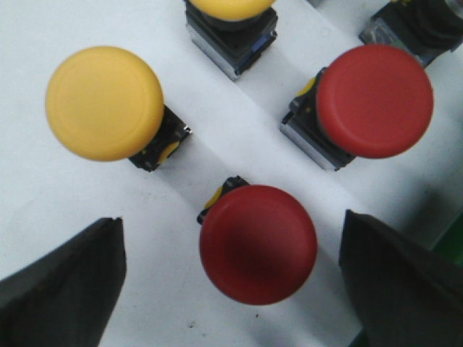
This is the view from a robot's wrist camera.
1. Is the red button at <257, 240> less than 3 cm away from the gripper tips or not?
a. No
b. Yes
b. Yes
